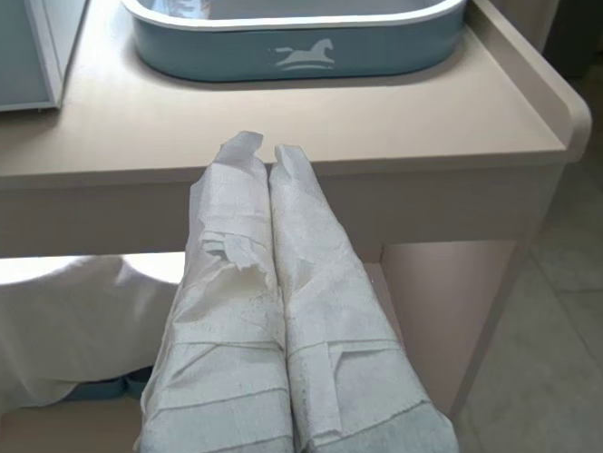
lens-to-surface at (499, 365) distance	1.40 meters
farther from viewpoint the surface at (81, 309) vs the surface at (142, 189)	the surface at (81, 309)
the surface at (81, 309) distance from the surface at (539, 392)	1.06 meters
estimated 3D distance, the surface at (181, 54) to the surface at (547, 369)	1.20 meters
viewer distance to the surface at (568, 40)	2.30 meters
Distance (the surface at (499, 365), the surface at (142, 189))	1.15 meters
depth at the surface at (539, 392)	1.37 meters
more remote of the surface at (181, 54) and the surface at (547, 369)	the surface at (547, 369)
